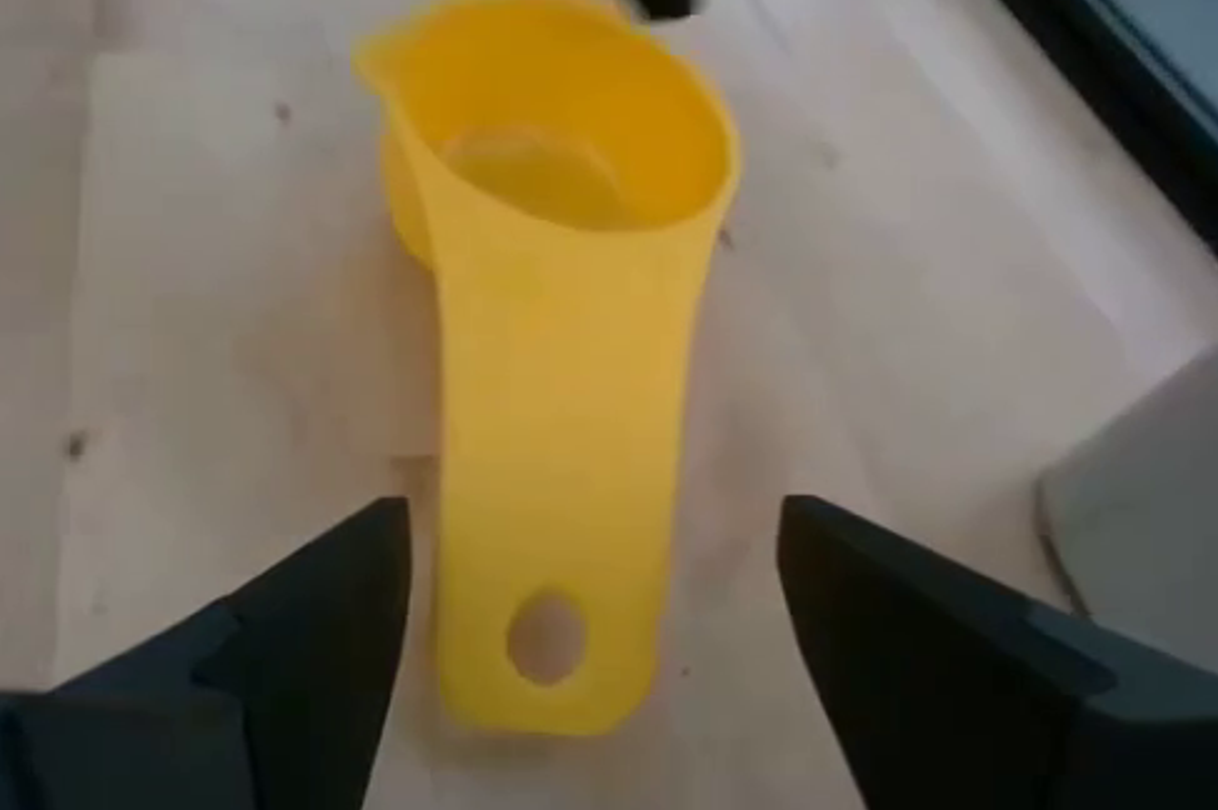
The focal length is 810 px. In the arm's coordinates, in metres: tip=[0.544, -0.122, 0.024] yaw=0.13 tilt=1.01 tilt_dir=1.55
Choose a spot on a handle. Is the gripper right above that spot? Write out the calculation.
Handle: at (548, 438)
Spot straight below the gripper: (591, 529)
Error right in the picture ≈ -0.008 m
Error up in the picture ≈ 0.010 m
Picture right, in the arm's axes = (cos(yaw), sin(yaw)) = (cos(0.13), sin(0.13)) = (0.992, 0.130)
Picture up, in the arm's axes = (-sin(yaw), cos(yaw)) = (-0.130, 0.992)
Move = error right · picture right + error up · picture up = -0.008 · (0.992, 0.130) + 0.010 · (-0.130, 0.992) = (-0.009, 0.009) m
New position = tip + move = (0.544, -0.122) + (-0.009, 0.009) = (0.535, -0.113) m
Length of the move = √((-0.009)² + 0.009²) = 0.013 m
Lined up (within 0.02 m)? 0.013 < 0.02, so yes
